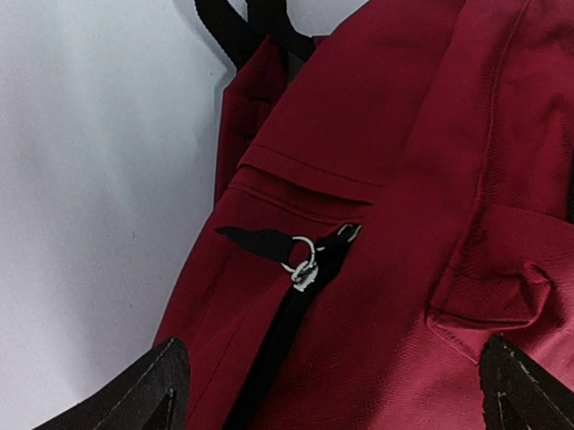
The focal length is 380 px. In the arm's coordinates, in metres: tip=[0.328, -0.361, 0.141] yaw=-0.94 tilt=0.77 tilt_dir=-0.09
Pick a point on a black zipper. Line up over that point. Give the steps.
Black zipper: pixel (313, 274)
Where the gripper would land: (299, 332)
Gap right in the picture: about 0.007 m
Gap up in the picture: about 0.018 m
Picture right, in the arm's axes = (cos(yaw), sin(yaw)) = (cos(-0.94), sin(-0.94)) = (0.590, -0.808)
Picture up, in the arm's axes = (-sin(yaw), cos(yaw)) = (0.808, 0.590)
Move = gap right * picture right + gap up * picture up = 0.007 * (0.590, -0.808) + 0.018 * (0.808, 0.590) = (0.019, 0.005) m
New position = tip + move = (0.328, -0.361) + (0.019, 0.005) = (0.347, -0.356) m
Length of the move = sqrt(0.019^2 + 0.005^2) = 0.01965 m
Lined up before moving (within 0.02 m)? 0.01965 < 0.02, so yes
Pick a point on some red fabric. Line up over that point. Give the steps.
Red fabric: pixel (427, 126)
Where the gripper would land: (299, 332)
Gap right in the picture: about 0.050 m
Gap up in the picture: about 0.071 m
Picture right, in the arm's axes = (cos(yaw), sin(yaw)) = (cos(-0.94), sin(-0.94)) = (0.590, -0.808)
Picture up, in the arm's axes = (-sin(yaw), cos(yaw)) = (0.808, 0.590)
Move = gap right * picture right + gap up * picture up = 0.050 * (0.590, -0.808) + 0.071 * (0.808, 0.590) = (0.087, 0.001) m
New position = tip + move = (0.328, -0.361) + (0.087, 0.001) = (0.415, -0.360) m
Length of the move = sqrt(0.087^2 + 0.001^2) = 0.087 m
Lined up before moving (within 0.02 m)? 0.087 >= 0.02, so no
